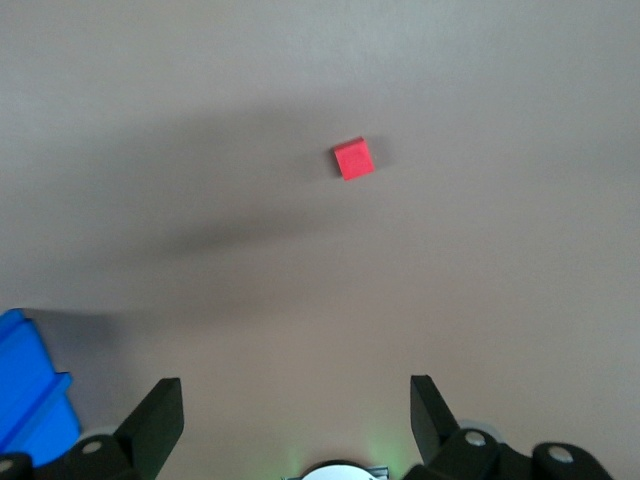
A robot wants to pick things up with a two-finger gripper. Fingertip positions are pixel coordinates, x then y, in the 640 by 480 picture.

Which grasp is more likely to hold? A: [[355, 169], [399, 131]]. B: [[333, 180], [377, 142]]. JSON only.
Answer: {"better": "B", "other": "finger_hits_object"}

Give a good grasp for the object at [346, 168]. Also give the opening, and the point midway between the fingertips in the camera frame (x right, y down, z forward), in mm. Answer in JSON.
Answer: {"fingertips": [[330, 165], [375, 148]], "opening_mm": 56, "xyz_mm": [35, -98, 449]}

